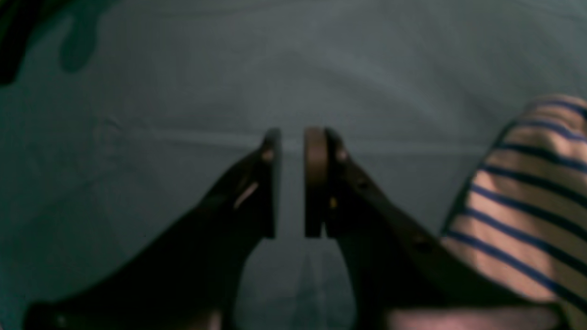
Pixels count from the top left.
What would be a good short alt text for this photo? Gripper above a dark surface beside striped fabric
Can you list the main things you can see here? striped cloth, gripper fingers, dark grey-green surface
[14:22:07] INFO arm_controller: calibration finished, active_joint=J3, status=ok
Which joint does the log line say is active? J3
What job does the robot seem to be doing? It seems to be handling or getting ready to handle a piece of fabric, though the gripper isn't clearly holding it.
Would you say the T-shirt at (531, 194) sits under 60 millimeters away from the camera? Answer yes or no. no
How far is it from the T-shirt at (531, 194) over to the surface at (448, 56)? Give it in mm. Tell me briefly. Close to 114 millimeters.
